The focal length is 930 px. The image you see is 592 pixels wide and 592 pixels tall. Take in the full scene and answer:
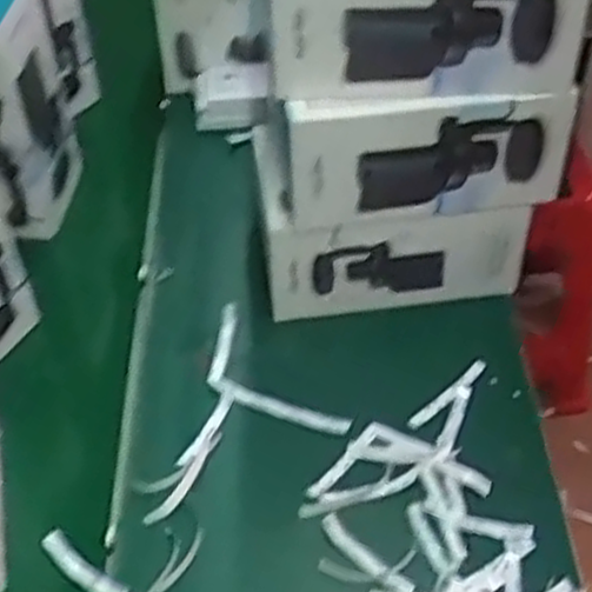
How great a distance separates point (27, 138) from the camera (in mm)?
895

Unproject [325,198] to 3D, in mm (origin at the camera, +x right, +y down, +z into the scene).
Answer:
(24, -81, 767)

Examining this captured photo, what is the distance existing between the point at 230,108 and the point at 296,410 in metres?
0.421

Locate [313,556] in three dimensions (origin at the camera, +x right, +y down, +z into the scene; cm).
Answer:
(1.4, 19.6, 71.3)

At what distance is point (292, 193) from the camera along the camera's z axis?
775 mm

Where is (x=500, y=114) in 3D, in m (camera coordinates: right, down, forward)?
(0.162, -0.144, 0.726)

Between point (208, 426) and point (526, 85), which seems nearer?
point (526, 85)

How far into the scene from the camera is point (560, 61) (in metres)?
0.706

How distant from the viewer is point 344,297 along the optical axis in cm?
86.4

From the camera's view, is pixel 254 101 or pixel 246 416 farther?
pixel 254 101

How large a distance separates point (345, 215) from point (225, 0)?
37.5 centimetres

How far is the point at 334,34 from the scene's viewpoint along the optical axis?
0.678 metres

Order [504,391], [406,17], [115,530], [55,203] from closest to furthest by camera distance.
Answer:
[406,17] → [115,530] → [504,391] → [55,203]

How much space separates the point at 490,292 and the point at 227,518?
33.7 centimetres

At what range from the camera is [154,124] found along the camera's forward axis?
1114 millimetres

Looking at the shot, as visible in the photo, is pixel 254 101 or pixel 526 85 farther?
pixel 254 101

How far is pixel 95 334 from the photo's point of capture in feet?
3.382

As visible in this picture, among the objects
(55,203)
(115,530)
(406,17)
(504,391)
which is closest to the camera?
(406,17)

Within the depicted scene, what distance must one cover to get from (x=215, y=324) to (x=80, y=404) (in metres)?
0.208

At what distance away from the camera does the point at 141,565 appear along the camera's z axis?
2.316ft

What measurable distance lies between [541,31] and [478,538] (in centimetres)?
38.9

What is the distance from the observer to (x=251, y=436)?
790 millimetres

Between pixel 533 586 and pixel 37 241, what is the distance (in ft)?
1.943
